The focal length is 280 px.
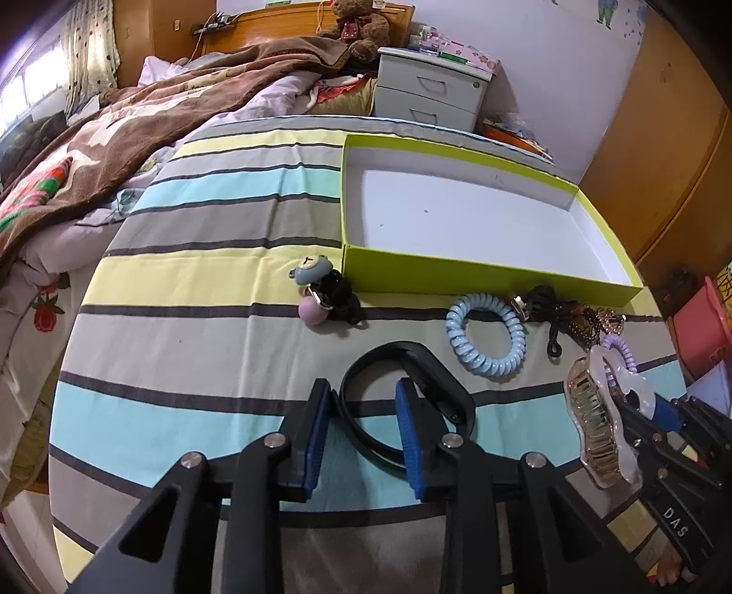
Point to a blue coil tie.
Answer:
(485, 334)

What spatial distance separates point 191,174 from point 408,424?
0.28 metres

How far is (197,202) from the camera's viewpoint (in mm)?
193

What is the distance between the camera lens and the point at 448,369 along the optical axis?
141mm

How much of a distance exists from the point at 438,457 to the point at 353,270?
0.328ft

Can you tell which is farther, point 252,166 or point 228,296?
point 252,166

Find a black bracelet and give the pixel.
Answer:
[441, 379]

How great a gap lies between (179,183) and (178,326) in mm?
167

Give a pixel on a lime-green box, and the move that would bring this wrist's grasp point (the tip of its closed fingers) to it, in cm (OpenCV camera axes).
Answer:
[458,274], offset (5.3, -5.6, 1.6)

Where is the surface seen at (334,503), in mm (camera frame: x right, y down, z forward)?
(-12, 81, 101)

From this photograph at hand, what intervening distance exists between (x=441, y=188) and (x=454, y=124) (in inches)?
33.53

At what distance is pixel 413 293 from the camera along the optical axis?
16.2 cm

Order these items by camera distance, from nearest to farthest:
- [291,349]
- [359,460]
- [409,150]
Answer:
[359,460] → [291,349] → [409,150]

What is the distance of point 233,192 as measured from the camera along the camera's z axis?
201 mm

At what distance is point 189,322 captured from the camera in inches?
5.41

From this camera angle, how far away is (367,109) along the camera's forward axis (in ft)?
2.79

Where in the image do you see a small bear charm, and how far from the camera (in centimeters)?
(311, 274), 13.5 centimeters

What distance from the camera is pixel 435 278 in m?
0.15

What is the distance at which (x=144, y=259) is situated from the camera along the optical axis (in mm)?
157

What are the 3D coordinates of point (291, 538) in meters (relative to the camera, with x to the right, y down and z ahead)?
(-0.030, 0.096, 0.089)

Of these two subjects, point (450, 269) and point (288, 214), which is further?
point (288, 214)

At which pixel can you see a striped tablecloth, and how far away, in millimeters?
[192, 329], 136 millimeters
